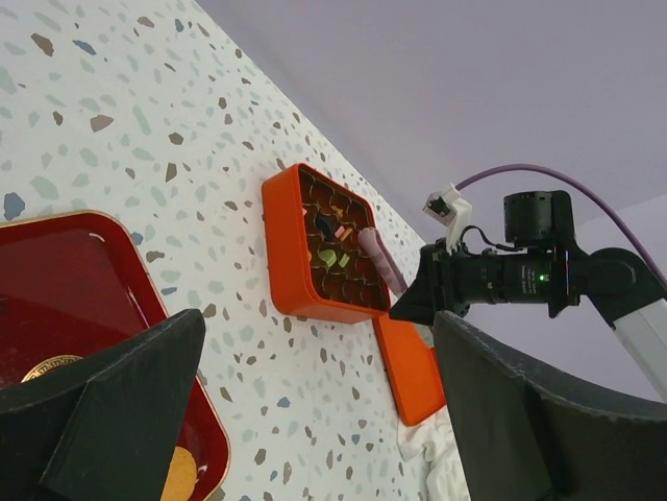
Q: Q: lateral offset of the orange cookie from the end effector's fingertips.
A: Left by 11.2 cm
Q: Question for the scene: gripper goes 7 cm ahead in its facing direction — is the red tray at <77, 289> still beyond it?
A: Yes
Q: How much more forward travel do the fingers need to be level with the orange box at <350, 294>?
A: 23.9 cm
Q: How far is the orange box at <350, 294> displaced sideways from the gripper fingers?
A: Right by 2.4 cm
